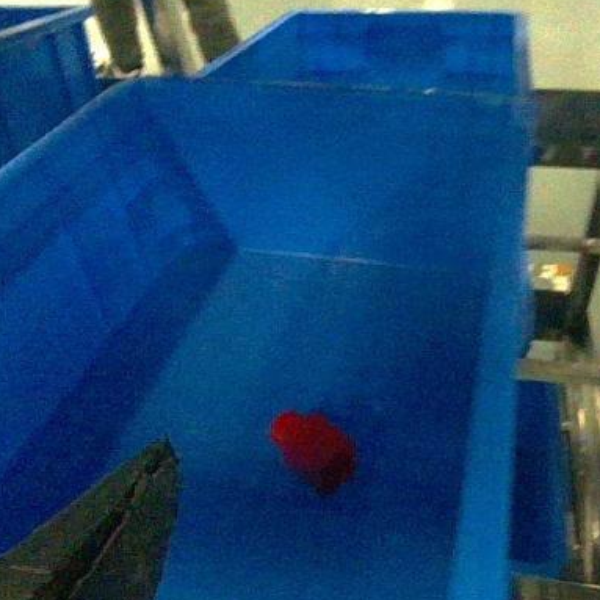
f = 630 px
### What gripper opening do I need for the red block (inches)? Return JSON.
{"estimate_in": 1.5}

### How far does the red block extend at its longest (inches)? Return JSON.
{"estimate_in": 2.4}

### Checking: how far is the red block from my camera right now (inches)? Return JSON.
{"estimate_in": 15.4}

